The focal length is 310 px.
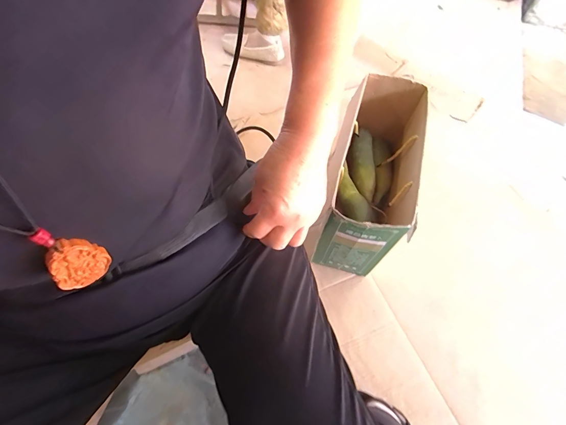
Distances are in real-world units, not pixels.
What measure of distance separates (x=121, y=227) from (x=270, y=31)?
104.8cm

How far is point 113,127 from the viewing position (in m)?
0.168

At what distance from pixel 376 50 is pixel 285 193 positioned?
1.183 metres

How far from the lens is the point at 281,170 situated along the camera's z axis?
0.954ft

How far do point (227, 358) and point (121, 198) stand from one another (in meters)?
0.230

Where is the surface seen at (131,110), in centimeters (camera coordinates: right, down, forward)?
(-8.4, -5.7, 17.2)

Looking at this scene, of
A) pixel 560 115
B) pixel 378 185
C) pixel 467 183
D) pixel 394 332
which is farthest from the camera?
pixel 560 115

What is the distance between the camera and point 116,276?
278mm

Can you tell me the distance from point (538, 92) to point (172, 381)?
1553 millimetres

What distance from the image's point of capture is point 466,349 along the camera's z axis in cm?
66.4

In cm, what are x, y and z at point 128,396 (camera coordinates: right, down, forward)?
(-29.4, 35.1, 58.7)

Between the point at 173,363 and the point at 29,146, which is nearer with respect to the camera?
the point at 29,146

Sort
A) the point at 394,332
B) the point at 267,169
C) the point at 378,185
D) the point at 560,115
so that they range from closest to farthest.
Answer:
1. the point at 267,169
2. the point at 394,332
3. the point at 378,185
4. the point at 560,115

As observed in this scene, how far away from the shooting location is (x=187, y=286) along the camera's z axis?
12.02 inches

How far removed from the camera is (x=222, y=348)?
356 millimetres

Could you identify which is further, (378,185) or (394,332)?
(378,185)

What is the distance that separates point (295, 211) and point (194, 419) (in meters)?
0.512

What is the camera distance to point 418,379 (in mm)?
618

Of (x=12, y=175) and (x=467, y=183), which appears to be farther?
(x=467, y=183)

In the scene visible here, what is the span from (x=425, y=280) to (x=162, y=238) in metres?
0.657

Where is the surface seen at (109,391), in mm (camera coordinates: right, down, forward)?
(-196, 201, 347)

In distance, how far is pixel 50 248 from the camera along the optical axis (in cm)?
19.0

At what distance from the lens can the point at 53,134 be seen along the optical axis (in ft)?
0.494
